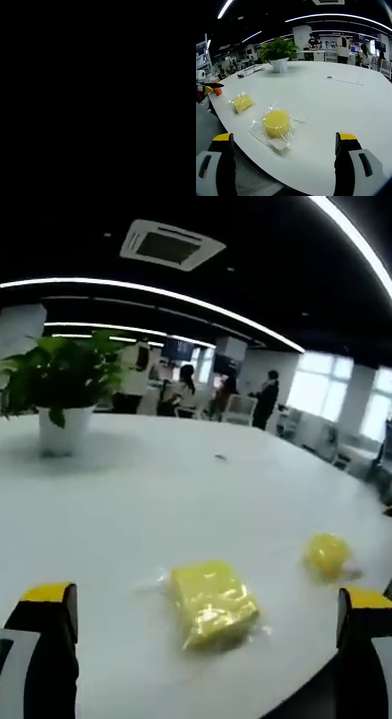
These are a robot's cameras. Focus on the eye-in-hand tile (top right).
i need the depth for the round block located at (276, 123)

I'd say 22.2 cm.

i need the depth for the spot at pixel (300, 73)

I'd say 69.9 cm.

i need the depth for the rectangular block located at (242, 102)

I'd say 33.4 cm.

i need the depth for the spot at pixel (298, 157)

I'd say 17.0 cm.

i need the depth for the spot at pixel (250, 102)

I'd say 36.7 cm.

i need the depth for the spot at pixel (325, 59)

I'd say 287.7 cm.

